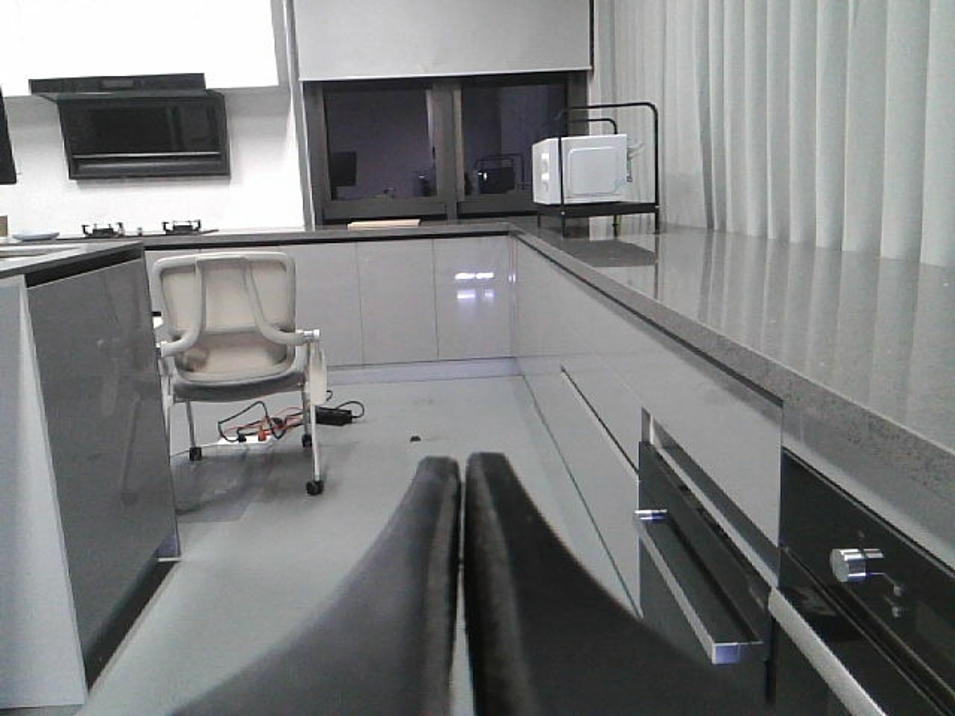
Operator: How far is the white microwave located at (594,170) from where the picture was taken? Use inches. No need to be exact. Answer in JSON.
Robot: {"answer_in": 105}
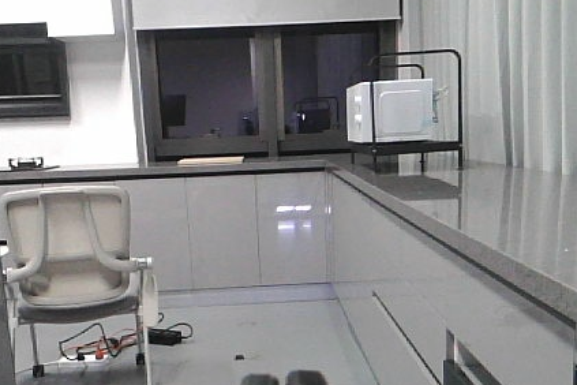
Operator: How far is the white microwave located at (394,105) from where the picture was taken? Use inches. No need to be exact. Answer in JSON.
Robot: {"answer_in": 105}
